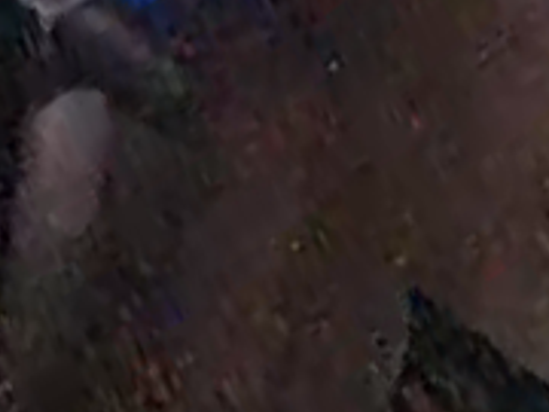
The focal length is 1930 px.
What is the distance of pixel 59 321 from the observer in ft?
1.777

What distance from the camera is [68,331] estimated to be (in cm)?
54.0

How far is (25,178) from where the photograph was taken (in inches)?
19.24

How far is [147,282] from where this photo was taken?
522mm

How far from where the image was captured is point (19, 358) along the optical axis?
547 mm

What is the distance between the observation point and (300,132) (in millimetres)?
507

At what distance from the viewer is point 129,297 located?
20.63 inches

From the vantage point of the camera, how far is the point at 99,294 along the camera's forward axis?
0.524 m
